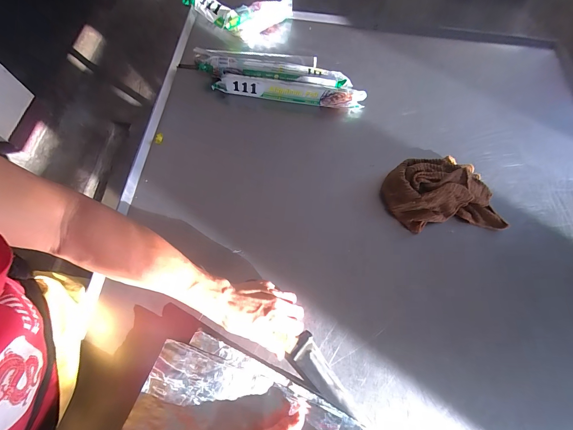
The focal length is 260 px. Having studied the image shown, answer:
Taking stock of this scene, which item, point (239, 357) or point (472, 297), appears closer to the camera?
point (239, 357)

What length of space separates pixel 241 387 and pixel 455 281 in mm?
419

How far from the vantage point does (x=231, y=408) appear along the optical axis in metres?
0.403

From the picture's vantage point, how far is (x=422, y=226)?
1.752 ft

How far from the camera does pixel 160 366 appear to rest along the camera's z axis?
1.338ft

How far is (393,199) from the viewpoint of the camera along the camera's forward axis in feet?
1.797

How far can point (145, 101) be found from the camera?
151.8cm

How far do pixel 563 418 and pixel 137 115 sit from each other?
1.860 meters

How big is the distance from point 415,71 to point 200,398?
2.921ft

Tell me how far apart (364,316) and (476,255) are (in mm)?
254

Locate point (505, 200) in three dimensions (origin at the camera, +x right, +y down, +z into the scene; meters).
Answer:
(0.479, -0.033, 0.578)

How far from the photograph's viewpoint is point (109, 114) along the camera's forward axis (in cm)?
148.8

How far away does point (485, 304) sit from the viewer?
19.01 inches

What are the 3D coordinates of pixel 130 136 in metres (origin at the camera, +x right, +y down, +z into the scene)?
(-0.850, -0.425, 1.441)

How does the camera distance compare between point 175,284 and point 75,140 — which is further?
point 75,140

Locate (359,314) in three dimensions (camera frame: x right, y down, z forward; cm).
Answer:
(13.1, 17.8, 47.4)

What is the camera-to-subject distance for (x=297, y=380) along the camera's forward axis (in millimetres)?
425

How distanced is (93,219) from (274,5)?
2.292 feet

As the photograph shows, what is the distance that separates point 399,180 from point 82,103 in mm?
1801

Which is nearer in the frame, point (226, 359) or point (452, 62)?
point (226, 359)

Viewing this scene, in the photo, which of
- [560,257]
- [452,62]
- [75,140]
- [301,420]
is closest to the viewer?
[301,420]

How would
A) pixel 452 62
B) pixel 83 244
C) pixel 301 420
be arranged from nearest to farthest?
1. pixel 83 244
2. pixel 301 420
3. pixel 452 62

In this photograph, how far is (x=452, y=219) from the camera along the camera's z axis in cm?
54.9
